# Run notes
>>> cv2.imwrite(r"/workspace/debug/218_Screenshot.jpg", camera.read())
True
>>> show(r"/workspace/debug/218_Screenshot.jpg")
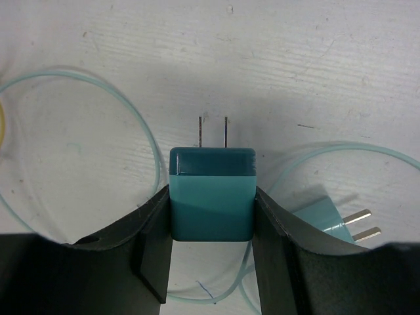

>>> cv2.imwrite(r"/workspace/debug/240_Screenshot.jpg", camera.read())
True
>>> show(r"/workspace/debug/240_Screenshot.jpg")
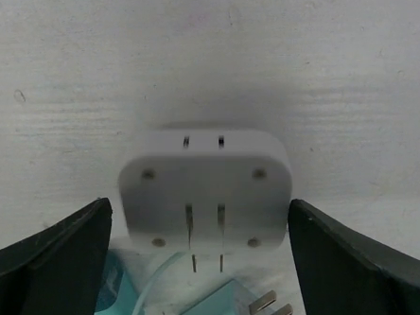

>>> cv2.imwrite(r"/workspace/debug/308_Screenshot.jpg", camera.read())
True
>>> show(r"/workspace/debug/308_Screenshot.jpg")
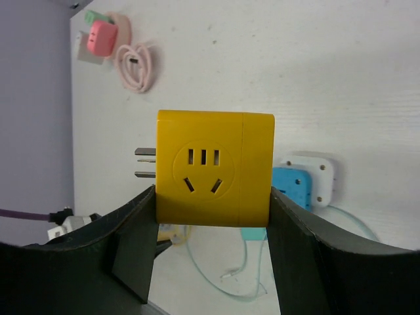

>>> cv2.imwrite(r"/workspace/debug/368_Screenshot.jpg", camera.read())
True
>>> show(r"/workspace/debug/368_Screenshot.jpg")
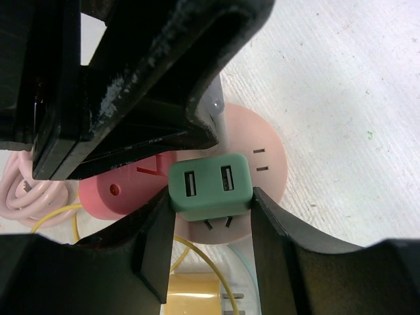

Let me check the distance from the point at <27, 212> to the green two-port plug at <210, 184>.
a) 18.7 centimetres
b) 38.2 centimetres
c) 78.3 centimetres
a) 18.7 centimetres

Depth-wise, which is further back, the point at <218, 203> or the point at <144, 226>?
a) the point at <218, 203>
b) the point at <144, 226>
a) the point at <218, 203>

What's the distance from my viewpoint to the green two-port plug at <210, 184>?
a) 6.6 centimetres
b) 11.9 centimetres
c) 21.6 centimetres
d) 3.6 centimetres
b) 11.9 centimetres

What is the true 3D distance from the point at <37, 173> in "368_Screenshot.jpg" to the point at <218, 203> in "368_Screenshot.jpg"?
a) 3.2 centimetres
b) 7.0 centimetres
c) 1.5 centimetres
b) 7.0 centimetres

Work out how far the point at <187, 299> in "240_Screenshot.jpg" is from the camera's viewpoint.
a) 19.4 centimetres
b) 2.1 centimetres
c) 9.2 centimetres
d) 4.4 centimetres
a) 19.4 centimetres

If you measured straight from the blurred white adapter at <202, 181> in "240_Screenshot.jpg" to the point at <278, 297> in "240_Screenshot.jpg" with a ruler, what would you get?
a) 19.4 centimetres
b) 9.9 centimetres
b) 9.9 centimetres

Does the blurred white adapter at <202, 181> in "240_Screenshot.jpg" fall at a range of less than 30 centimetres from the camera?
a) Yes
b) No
a) Yes

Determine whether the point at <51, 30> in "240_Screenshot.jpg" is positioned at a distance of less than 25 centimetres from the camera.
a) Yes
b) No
a) Yes

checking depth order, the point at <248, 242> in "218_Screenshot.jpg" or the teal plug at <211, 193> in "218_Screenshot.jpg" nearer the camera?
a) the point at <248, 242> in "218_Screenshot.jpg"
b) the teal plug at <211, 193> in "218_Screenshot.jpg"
b) the teal plug at <211, 193> in "218_Screenshot.jpg"

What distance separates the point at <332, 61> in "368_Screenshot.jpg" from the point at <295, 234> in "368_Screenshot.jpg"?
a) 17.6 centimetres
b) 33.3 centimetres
a) 17.6 centimetres

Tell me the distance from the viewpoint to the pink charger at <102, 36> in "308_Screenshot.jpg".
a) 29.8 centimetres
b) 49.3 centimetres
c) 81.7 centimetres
b) 49.3 centimetres

